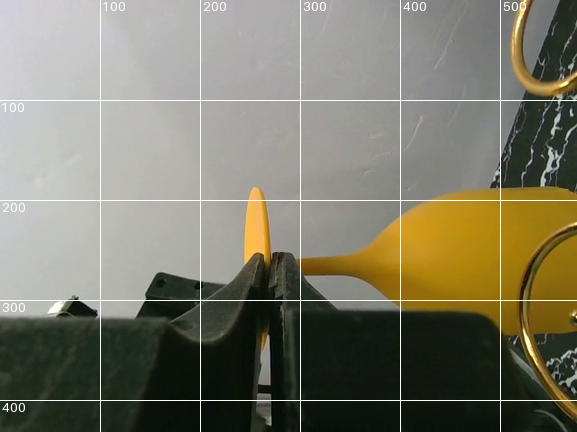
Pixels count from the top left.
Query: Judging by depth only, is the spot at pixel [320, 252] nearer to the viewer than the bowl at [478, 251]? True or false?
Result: False
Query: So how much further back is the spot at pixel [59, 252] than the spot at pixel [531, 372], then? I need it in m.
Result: About 0.550 m
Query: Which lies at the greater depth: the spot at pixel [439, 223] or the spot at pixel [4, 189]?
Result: The spot at pixel [4, 189]
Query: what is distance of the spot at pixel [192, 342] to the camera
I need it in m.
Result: About 0.041 m
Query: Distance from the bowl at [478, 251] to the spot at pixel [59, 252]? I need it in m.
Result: About 0.631 m
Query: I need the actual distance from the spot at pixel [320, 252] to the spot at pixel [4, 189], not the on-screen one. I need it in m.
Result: About 0.513 m
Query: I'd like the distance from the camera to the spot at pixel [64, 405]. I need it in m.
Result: About 0.028 m
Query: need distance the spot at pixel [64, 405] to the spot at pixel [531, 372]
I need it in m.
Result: About 0.040 m
